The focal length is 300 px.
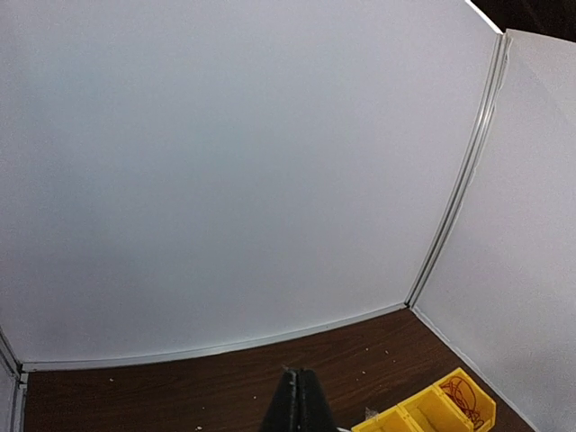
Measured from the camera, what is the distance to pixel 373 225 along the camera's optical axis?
0.738m

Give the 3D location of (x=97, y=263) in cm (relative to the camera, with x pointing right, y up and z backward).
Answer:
(-35.1, -6.7, -45.8)

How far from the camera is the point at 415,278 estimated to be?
965 mm

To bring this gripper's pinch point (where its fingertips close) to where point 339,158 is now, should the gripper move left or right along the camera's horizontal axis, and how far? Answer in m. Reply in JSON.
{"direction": "right", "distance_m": 0.088}

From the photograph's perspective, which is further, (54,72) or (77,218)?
(77,218)

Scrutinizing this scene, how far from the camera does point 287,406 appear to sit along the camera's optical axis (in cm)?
6.9

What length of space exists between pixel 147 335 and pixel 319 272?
1.402ft

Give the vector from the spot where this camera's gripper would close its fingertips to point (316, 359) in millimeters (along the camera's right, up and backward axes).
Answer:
(50, -279, -606)

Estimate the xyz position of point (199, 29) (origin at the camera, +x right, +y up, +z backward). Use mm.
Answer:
(-142, 289, -369)

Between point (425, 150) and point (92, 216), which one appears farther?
point (425, 150)

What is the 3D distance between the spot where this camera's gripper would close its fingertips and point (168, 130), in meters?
0.433

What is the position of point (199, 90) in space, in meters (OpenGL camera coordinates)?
(-0.147, 0.206, -0.417)

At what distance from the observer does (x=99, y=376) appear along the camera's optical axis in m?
0.498

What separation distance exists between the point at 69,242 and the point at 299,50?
508mm

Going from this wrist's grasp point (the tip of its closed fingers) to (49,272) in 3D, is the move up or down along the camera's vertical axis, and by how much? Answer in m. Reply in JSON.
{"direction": "down", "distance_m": 0.031}

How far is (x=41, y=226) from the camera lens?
0.381m

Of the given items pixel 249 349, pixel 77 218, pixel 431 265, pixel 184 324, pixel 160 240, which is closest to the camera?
pixel 77 218

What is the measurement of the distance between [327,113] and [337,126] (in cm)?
3.7

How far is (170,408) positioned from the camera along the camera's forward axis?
0.492 metres

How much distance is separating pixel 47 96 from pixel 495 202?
1.035 meters

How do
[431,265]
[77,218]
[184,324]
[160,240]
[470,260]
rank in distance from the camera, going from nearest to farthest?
1. [77,218]
2. [160,240]
3. [184,324]
4. [470,260]
5. [431,265]

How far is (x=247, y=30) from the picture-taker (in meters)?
0.401

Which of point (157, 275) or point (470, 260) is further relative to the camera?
point (470, 260)

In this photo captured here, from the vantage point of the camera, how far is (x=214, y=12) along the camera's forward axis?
365 millimetres

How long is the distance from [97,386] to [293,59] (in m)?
0.734

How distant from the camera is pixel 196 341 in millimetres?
647

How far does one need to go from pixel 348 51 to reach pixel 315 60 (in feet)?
0.241
